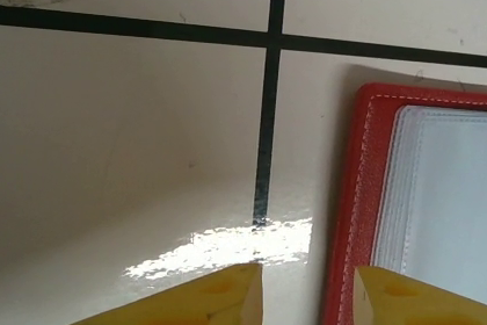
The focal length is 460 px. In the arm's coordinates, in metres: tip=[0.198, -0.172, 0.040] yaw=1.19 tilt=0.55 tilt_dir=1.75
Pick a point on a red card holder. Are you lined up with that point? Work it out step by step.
Red card holder: pixel (379, 102)
Going straight down, the gripper lands at: (250, 228)
Gap right in the image ≈ 0.036 m
Gap up in the image ≈ 0.033 m
Image right, in the arm's axes = (cos(yaw), sin(yaw)) = (cos(1.19), sin(1.19)) = (0.372, 0.928)
Image up, in the arm's axes = (-sin(yaw), cos(yaw)) = (-0.928, 0.372)
Move = gap right × image right + gap up × image up = 0.036 × (0.372, 0.928) + 0.033 × (-0.928, 0.372) = (-0.017, 0.046) m
Target = tip + move = (0.198, -0.172) + (-0.017, 0.046) = (0.181, -0.126) m
Distance to move = √((-0.017)² + 0.046²) = 0.049 m
Lined up (within 0.02 m)? 0.049 ≥ 0.02, so no
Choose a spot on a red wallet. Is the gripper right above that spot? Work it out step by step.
Red wallet: pixel (446, 168)
Going straight down, the gripper lands at: (250, 228)
Gap right in the image ≈ 0.061 m
Gap up in the image ≈ 0.011 m
Image right, in the arm's axes = (cos(yaw), sin(yaw)) = (cos(1.19), sin(1.19)) = (0.372, 0.928)
Image up, in the arm's axes = (-sin(yaw), cos(yaw)) = (-0.928, 0.372)
Move = gap right × image right + gap up × image up = 0.061 × (0.372, 0.928) + 0.011 × (-0.928, 0.372) = (0.012, 0.061) m
Target = tip + move = (0.198, -0.172) + (0.012, 0.061) = (0.210, -0.111) m
Distance to move = √(0.012² + 0.061²) = 0.062 m
Lined up (within 0.02 m)? 0.062 ≥ 0.02, so no
